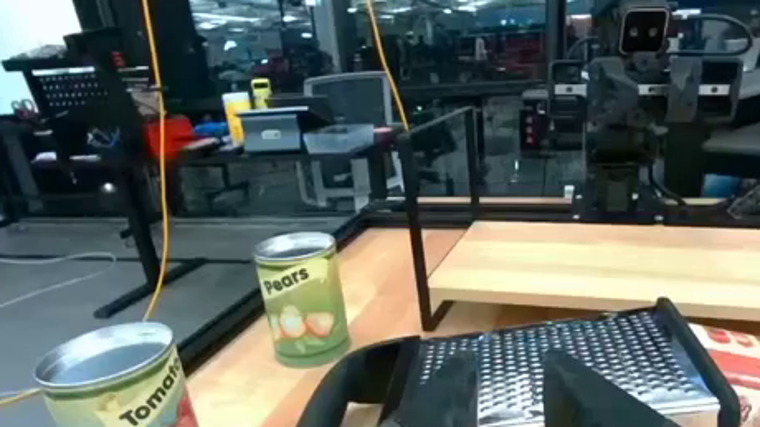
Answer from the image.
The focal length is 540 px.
Is the metal grater lost if only the right half of the frame is kept? no
If the wrist camera were remounted upside down, on which side of the gripper would the metal grater show up in its photos, right or left? left
